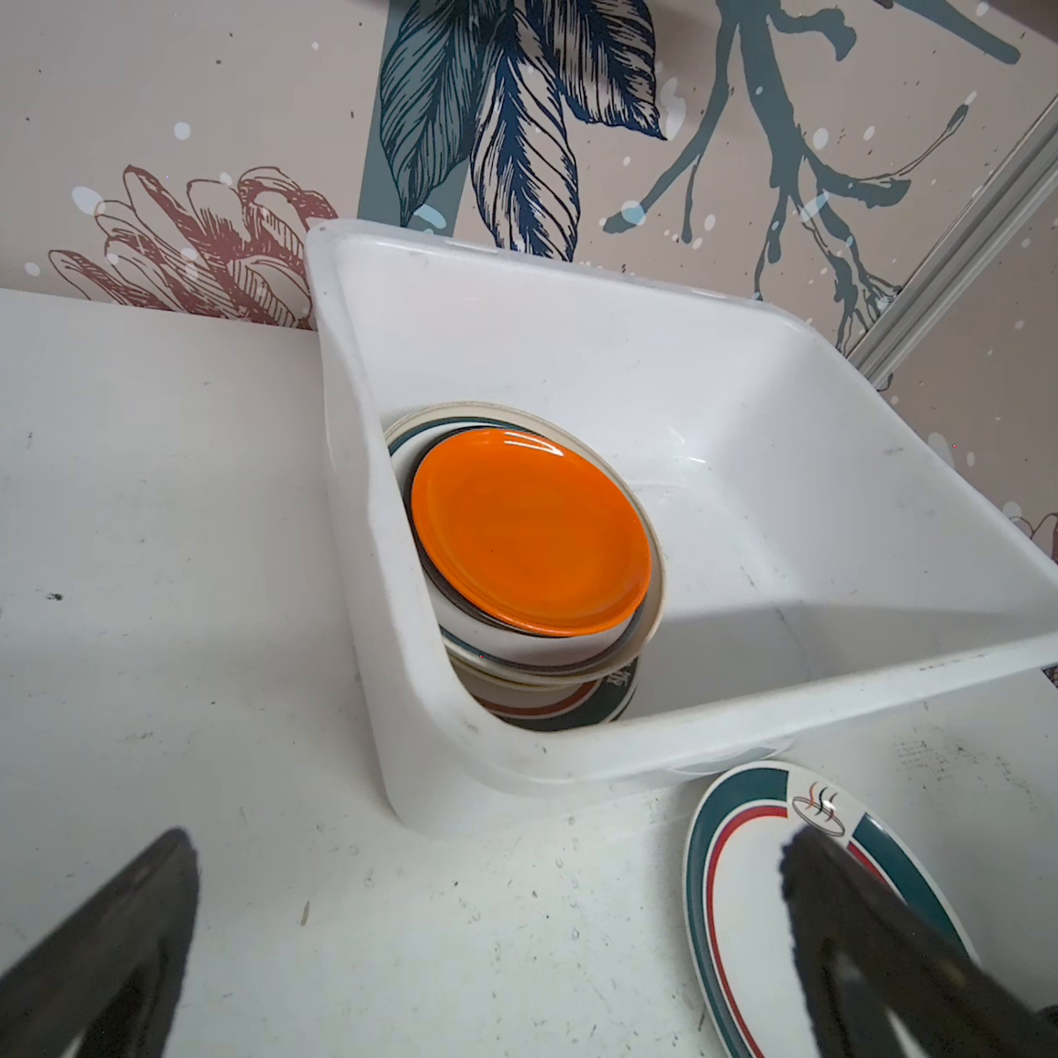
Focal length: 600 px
If the robot picked up the orange plate near (529, 531), it would carry it to the teal-rimmed plate near (770, 799) by moving it to the right in the frame.
Sliding the teal-rimmed plate near (770, 799) over to the white plastic bin near (858, 592) would move it in the image in this vertical direction: up.
Which way the orange plate near (529, 531) moves to reach the white plastic bin near (858, 592), left or right in the image: right.
